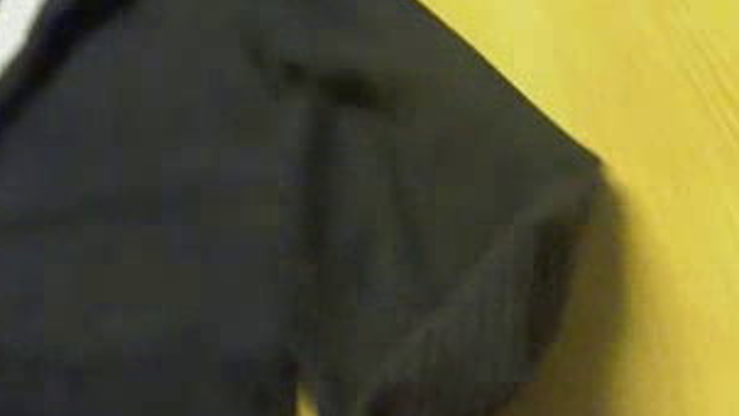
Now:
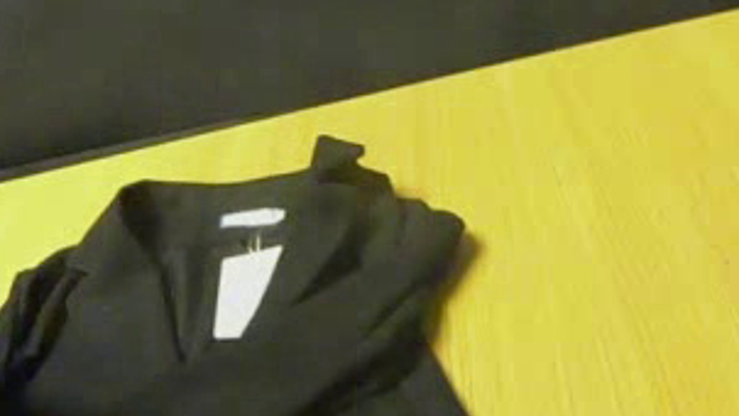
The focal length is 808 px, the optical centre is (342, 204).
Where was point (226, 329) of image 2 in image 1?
out of view
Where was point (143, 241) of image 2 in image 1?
out of view
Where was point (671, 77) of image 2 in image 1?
out of view
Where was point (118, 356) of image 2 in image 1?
out of view
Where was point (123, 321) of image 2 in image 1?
out of view
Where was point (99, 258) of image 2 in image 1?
out of view
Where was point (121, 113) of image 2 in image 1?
out of view
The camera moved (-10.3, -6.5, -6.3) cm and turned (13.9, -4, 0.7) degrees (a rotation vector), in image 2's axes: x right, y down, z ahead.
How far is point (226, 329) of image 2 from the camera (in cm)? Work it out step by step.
Same point in image 1: out of view, so can't triangulate
Depth ≈ 51.2 cm
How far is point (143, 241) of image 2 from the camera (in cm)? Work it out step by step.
Same point in image 1: out of view, so can't triangulate
Depth ≈ 60.7 cm
